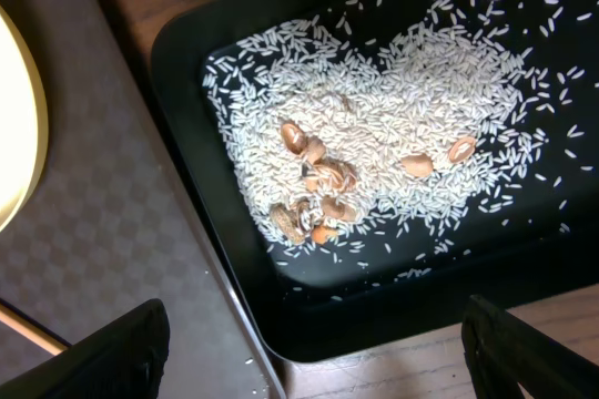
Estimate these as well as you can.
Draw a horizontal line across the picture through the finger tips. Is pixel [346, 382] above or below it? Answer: below
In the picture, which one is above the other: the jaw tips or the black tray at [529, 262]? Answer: the black tray at [529, 262]
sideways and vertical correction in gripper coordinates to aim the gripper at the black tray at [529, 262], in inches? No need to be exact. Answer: right: 5 in and down: 2 in
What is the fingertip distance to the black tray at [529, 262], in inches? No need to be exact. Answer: 7 in
